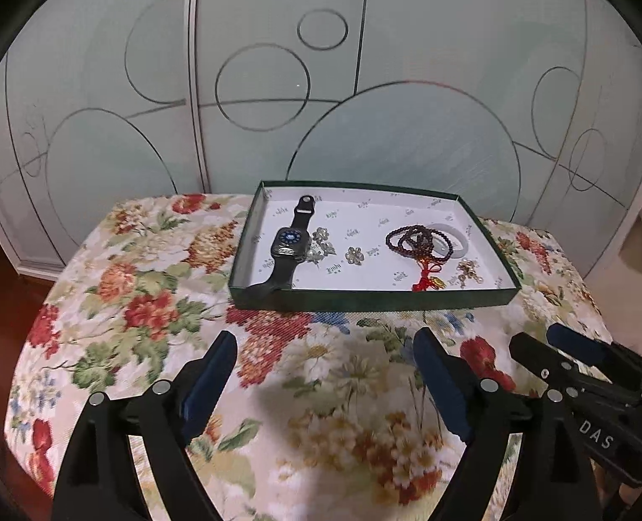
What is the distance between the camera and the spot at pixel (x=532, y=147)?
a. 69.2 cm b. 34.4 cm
b.
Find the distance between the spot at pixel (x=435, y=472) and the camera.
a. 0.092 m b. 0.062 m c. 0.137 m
c.
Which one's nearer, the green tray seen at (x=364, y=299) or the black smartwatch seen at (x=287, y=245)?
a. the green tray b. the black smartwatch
a.
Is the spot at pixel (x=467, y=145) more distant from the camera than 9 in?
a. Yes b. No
a.
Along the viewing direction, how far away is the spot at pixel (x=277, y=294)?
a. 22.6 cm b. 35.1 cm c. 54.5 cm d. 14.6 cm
a.
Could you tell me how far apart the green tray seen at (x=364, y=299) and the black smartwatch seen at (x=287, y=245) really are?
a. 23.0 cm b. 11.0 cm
b.
